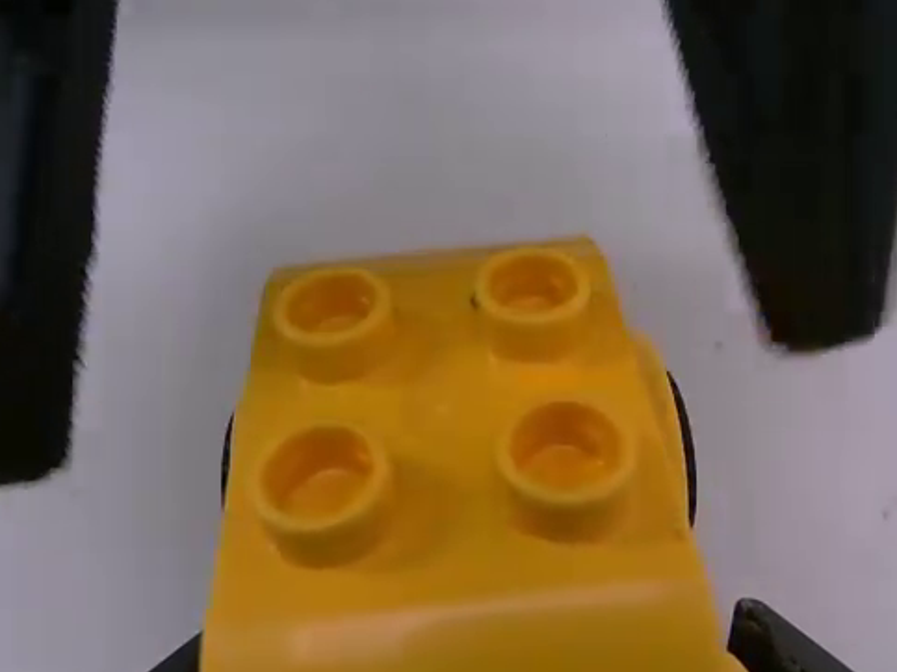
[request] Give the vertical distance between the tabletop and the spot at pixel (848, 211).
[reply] 7.1 cm.
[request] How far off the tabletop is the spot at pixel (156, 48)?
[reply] 0.0 cm.
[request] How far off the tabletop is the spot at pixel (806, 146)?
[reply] 7.4 cm.
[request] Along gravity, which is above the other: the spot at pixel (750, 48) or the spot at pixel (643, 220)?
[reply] The spot at pixel (750, 48).
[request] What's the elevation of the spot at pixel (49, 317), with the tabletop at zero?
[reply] 5.6 cm.
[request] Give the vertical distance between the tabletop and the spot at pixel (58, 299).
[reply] 5.6 cm.
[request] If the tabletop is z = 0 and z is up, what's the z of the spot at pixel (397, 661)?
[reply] 5.2 cm.
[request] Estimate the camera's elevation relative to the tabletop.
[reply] 10.4 cm.
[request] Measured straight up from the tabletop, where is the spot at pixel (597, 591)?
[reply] 5.3 cm.
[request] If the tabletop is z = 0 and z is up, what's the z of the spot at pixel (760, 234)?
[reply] 6.7 cm.
